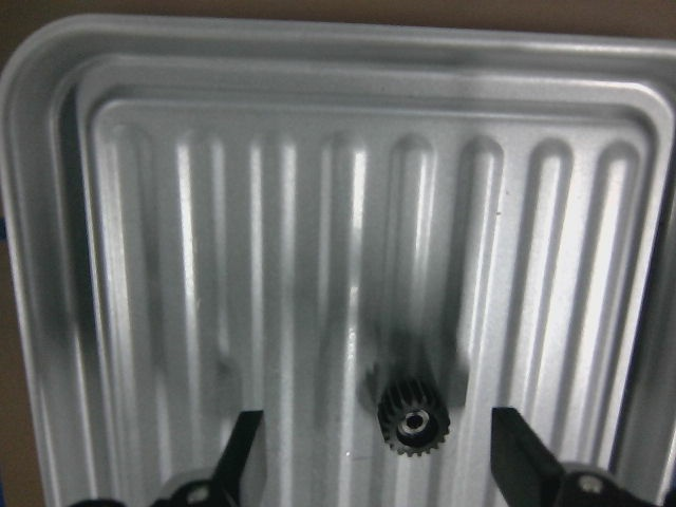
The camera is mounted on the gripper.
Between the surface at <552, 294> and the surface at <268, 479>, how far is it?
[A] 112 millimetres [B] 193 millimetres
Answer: [A] 112 millimetres
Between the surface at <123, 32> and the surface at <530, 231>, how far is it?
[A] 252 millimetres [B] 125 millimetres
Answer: [B] 125 millimetres
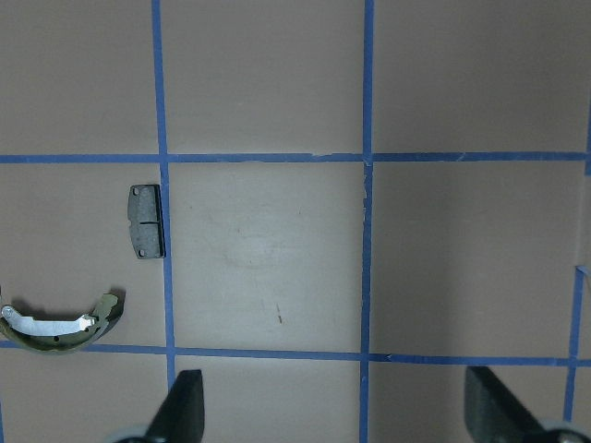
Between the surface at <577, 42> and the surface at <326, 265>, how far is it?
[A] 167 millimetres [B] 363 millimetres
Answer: [B] 363 millimetres
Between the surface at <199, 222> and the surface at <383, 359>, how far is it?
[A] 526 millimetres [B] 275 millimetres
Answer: [B] 275 millimetres
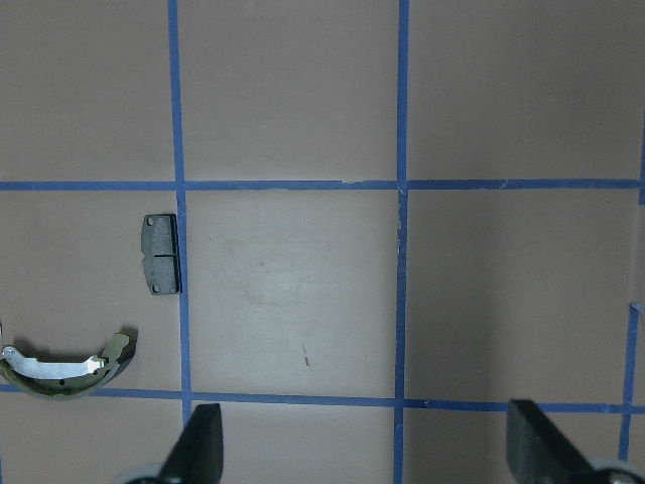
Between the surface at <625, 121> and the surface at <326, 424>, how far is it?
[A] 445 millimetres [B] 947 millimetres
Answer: [A] 445 millimetres
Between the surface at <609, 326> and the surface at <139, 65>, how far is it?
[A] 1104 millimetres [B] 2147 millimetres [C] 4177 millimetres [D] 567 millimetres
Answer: [D] 567 millimetres
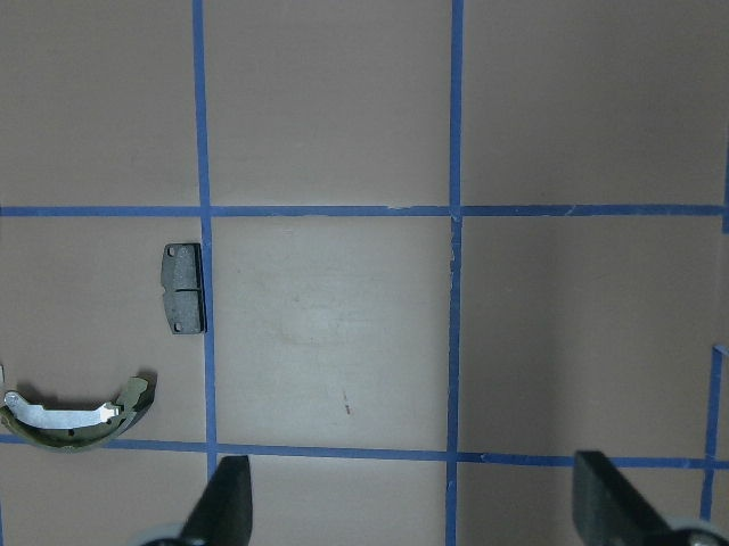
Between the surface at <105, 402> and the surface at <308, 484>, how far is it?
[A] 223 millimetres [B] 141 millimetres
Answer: [A] 223 millimetres
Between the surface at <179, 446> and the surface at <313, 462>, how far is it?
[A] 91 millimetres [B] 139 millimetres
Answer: [B] 139 millimetres
